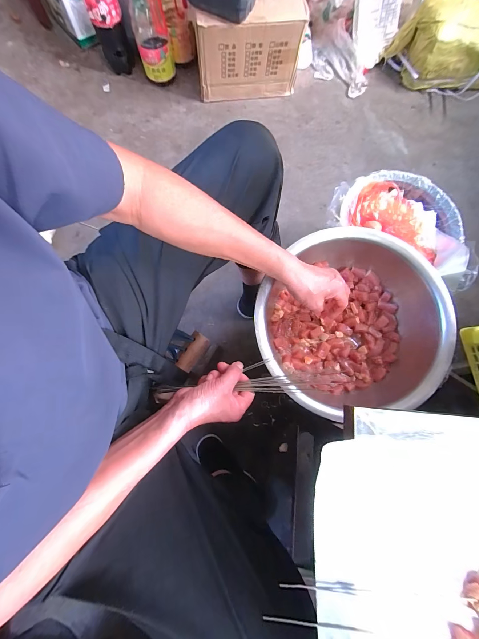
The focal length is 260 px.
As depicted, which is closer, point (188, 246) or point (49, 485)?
point (49, 485)

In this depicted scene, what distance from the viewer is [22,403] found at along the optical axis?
20.5 centimetres

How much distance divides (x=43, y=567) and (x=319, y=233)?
1.797ft

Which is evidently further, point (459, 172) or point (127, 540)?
point (459, 172)

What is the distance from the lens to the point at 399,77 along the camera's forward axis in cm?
96.1

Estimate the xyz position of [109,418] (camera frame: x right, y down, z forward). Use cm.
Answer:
(-14.3, 10.9, 28.2)

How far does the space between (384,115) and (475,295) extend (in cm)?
70.5

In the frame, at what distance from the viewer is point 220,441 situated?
69.3cm

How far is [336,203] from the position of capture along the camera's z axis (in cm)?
56.3

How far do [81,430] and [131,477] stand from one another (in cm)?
9.4

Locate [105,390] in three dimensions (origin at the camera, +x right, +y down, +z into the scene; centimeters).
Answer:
(-14.3, 7.6, 27.4)

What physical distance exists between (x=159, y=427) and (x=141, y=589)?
151 millimetres

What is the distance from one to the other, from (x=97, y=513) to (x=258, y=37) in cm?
116.4

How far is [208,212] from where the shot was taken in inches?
12.25

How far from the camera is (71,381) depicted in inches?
9.46

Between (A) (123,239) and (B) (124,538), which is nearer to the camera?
(B) (124,538)

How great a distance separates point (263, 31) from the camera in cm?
74.3

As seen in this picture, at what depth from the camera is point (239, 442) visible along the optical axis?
0.711 meters

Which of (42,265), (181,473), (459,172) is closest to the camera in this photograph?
(42,265)

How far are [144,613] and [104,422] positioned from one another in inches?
7.31

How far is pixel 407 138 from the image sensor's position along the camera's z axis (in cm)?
89.7

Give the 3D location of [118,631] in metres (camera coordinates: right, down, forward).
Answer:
(-0.280, 0.721, 0.593)

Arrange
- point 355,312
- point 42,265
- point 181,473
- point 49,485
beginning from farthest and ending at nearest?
point 355,312 > point 181,473 > point 49,485 > point 42,265
